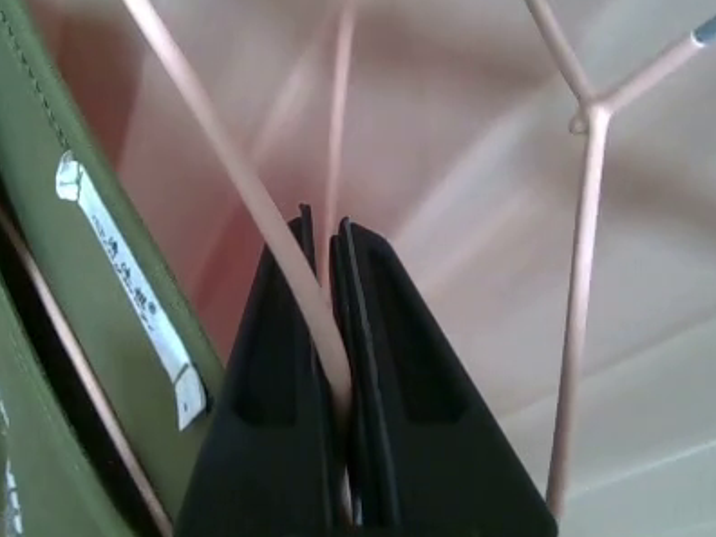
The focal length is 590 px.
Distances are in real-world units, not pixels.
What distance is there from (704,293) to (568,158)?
0.188 metres

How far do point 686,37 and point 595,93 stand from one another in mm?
50

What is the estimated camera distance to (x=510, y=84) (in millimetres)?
350

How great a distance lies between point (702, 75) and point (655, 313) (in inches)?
8.99

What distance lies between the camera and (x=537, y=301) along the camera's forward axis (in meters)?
0.508

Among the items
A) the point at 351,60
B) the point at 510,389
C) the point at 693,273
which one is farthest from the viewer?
the point at 510,389

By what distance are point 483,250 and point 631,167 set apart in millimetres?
117

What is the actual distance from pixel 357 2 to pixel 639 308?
347mm

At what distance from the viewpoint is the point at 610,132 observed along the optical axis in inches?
14.88

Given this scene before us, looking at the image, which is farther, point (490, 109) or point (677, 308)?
point (677, 308)

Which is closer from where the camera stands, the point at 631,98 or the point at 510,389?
the point at 631,98

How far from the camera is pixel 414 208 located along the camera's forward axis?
433 millimetres

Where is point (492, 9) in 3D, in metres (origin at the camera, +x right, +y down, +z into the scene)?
(0.069, -0.134, 0.314)

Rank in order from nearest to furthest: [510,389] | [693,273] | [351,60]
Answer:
[351,60] < [693,273] < [510,389]

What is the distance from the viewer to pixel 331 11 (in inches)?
12.42

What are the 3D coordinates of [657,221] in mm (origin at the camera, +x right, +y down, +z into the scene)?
(204, -32, 431)

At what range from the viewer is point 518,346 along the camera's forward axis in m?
0.563

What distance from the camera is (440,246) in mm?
465

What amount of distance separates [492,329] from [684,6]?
300mm

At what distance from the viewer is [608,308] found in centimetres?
50.9

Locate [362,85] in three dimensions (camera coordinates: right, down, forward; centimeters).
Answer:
(0.2, -10.8, 35.1)

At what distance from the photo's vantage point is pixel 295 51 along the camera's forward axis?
1.101ft
